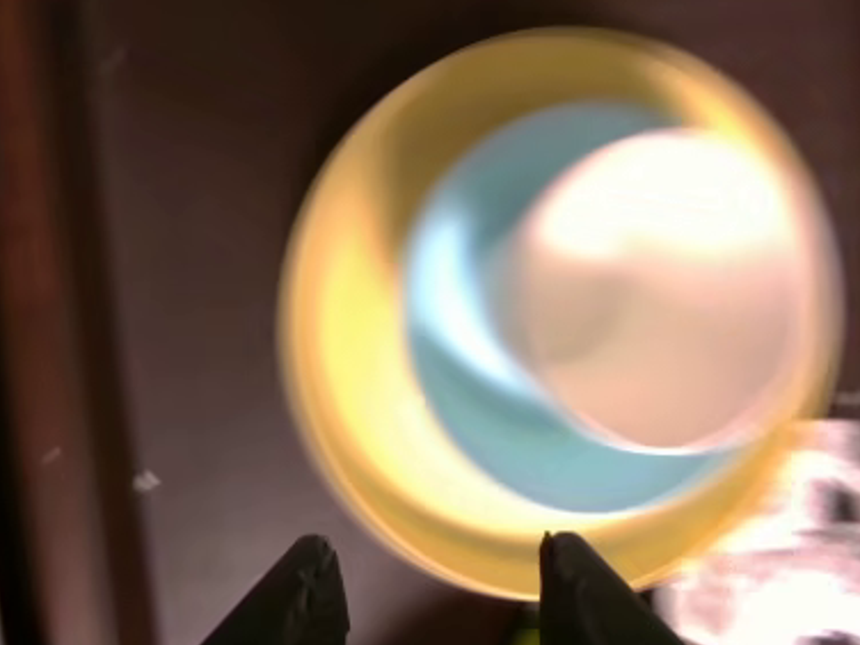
- What move in the plane perpendicular to the gripper's axis makes the tool tip face the light blue bowl seen at (550, 140) head-on?
- I'd say 37 millimeters right and 18 millimeters up.
- How far laterally do the gripper fingers have to travel to be aligned with the yellow plate seen at (433, 506)?
- Roughly 1 millimeter right for the yellow plate seen at (433, 506).
- i need the depth for the yellow plate seen at (433, 506)
- Approximately 244 millimeters.
- What's the approach-axis offset to the light blue bowl seen at (550, 140) from the fingertips?
- 161 millimeters forward.
